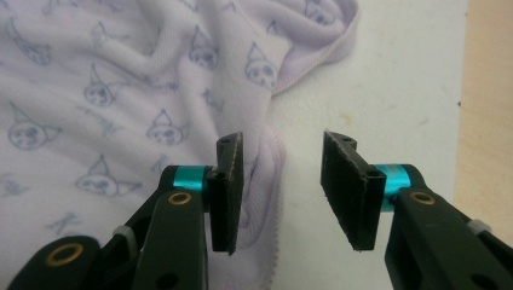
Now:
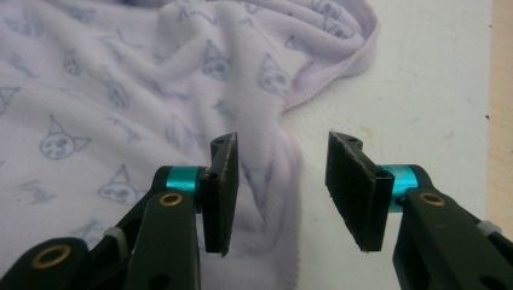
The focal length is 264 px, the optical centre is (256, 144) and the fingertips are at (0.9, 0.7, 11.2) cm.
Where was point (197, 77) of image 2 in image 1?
[184, 64]
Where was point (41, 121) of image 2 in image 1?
[5, 109]
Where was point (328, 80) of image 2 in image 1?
[309, 68]
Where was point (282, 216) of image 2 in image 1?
[265, 211]
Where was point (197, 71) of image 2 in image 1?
[184, 58]
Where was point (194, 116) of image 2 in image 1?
[178, 105]
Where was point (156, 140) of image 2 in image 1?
[134, 129]
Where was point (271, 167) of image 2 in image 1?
[256, 160]
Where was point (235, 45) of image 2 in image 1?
[219, 34]
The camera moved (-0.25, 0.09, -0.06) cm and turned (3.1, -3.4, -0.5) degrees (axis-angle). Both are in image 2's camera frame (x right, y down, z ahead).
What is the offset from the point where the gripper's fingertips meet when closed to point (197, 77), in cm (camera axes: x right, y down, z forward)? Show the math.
Same point in image 1: (184, 64)
Lens distortion: small
With the camera's turn undone = (184, 64) rotated by (-3.1, 3.4, 0.5) degrees = (202, 80)
Shift in x = 202 - 197 = 5 px, too small to triangulate
Estimated depth ≈ 16.9 cm
Right of the camera = (x - centre x) × depth / focal length = (197 - 256) × 16.9 / 264 = -3.8 cm
Down from the camera = (y - centre y) × depth / focal length = (77 - 144) × 16.9 / 264 = -4.3 cm
From the fingertips = (right, down, depth) - fingertips = (-3.8, -4.3, 16.9) - (0.9, 0.7, 11.2) = (-4.7, -5.0, 5.7) cm
Between the fingers? no
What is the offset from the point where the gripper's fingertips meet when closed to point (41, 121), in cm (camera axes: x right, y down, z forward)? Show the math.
Same point in image 1: (5, 109)
Lens distortion: small
With the camera's turn undone = (5, 109) rotated by (-3.1, 3.4, 0.5) degrees = (35, 123)
Shift in x = 35 - 41 = -6 px, too small to triangulate
Estimated depth ≈ 14.4 cm
Right of the camera = (x - centre x) × depth / focal length = (41 - 256) × 14.4 / 264 = -11.7 cm
Down from the camera = (y - centre y) × depth / focal length = (121 - 144) × 14.4 / 264 = -1.3 cm
From the fingertips = (right, down, depth) - fingertips = (-11.7, -1.3, 14.4) - (0.9, 0.7, 11.2) = (-12.6, -2.0, 3.2) cm
Between the fingers? no
